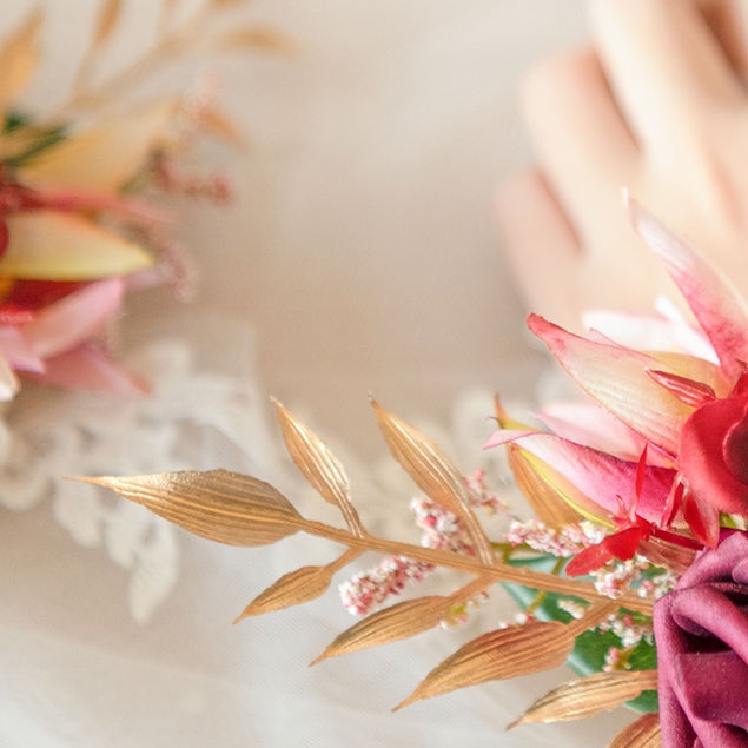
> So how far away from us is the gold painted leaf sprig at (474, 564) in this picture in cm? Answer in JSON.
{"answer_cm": 36.7}
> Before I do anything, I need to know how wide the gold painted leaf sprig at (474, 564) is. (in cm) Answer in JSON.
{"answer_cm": 4.4}
